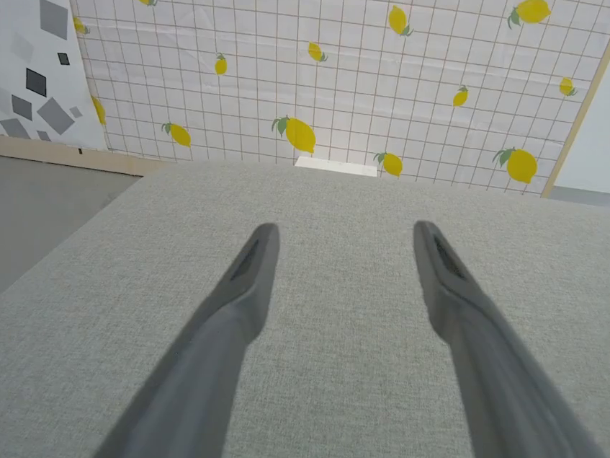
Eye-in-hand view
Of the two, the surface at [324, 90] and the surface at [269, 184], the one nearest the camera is the surface at [269, 184].
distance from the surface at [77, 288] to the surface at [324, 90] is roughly 73.9 cm
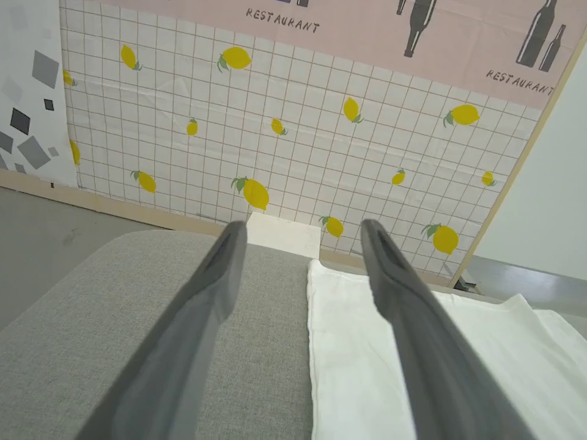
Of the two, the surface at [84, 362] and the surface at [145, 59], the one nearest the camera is the surface at [84, 362].
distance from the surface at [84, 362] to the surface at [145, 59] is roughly 77.9 cm
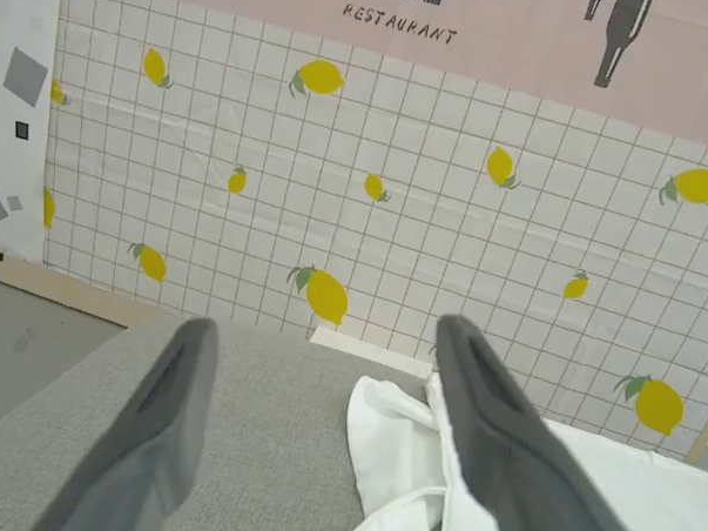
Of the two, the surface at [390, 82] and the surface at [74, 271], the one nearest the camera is the surface at [390, 82].
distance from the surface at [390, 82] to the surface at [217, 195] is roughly 35.3 cm
